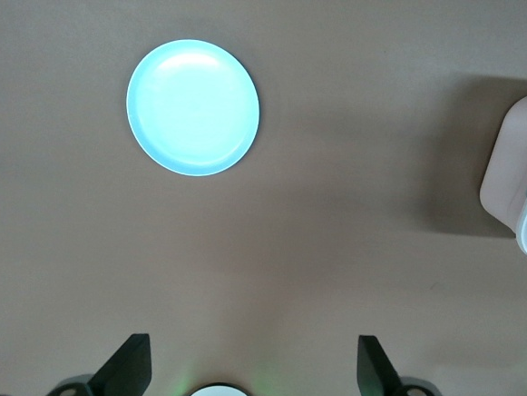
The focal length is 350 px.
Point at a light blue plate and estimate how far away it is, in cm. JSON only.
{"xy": [191, 100], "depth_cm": 50.2}
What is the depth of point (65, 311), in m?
0.63
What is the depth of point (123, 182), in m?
0.55
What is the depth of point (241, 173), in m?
0.55
